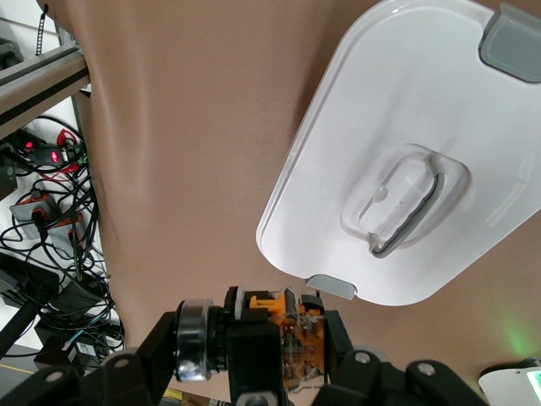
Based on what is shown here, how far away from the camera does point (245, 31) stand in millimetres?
387

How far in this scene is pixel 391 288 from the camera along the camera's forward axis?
40.5 centimetres

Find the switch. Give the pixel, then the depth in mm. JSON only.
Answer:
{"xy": [287, 330], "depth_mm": 138}

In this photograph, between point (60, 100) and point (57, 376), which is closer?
point (57, 376)

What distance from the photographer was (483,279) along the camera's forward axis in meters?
0.594

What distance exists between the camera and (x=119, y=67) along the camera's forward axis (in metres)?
0.432

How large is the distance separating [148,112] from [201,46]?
0.131 metres

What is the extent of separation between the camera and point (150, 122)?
0.484 m

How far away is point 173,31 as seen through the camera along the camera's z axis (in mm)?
398

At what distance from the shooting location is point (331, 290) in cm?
42.2

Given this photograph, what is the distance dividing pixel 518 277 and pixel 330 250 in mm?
427

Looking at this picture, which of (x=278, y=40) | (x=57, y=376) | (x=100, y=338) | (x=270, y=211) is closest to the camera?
(x=57, y=376)

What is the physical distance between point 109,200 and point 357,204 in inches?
18.56

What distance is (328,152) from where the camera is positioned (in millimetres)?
300

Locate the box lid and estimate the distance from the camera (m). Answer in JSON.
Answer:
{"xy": [405, 127], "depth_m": 0.272}

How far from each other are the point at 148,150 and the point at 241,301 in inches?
17.07

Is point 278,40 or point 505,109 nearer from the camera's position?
point 505,109

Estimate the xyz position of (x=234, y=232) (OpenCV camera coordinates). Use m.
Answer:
(-0.070, 0.052, 0.610)

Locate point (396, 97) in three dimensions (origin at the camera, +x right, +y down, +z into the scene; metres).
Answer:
(0.098, -0.084, 0.257)
